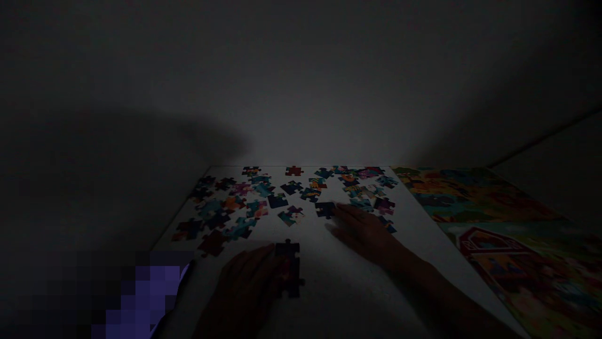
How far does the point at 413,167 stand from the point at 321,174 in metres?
0.304

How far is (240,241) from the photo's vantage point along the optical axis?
0.932 feet

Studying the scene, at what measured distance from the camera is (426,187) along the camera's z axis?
409mm

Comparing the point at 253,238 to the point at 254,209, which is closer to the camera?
the point at 253,238

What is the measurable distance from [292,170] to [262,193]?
0.429ft

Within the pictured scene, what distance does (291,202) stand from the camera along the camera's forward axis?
1.170 ft

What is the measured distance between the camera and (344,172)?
450 mm

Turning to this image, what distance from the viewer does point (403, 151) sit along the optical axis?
0.470 metres

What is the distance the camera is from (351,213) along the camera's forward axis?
30.1 cm

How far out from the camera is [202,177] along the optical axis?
0.425 metres

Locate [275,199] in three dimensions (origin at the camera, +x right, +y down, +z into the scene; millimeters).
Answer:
(-56, 96, 366)

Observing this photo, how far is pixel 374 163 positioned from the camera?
47.6cm

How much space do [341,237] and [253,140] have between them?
406 millimetres

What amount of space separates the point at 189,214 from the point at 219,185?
10.8cm

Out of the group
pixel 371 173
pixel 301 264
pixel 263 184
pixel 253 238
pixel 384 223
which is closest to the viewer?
pixel 301 264

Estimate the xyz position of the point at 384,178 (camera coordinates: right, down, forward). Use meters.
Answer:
(0.254, 0.033, 0.433)

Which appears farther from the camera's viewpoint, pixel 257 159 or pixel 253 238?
pixel 257 159

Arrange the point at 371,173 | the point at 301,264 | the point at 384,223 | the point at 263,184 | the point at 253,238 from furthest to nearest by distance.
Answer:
the point at 371,173 > the point at 263,184 > the point at 384,223 > the point at 253,238 > the point at 301,264

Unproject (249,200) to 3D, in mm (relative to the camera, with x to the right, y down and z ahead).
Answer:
(-122, 101, 361)

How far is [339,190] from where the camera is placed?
39.2cm

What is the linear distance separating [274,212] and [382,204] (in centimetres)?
26.1

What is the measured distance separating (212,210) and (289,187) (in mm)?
191
